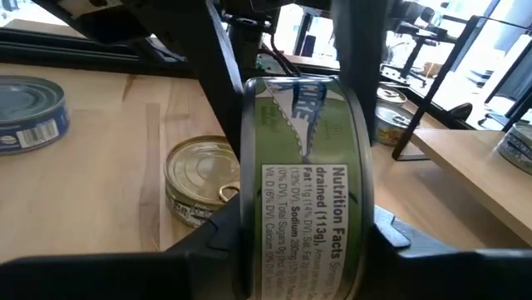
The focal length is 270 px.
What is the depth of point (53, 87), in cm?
25.9
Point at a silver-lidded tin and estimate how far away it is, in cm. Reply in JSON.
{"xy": [514, 148], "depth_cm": 32.3}
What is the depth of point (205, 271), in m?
0.045
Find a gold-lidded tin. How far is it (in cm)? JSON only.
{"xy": [202, 167], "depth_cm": 22.1}
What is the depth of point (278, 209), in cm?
7.0
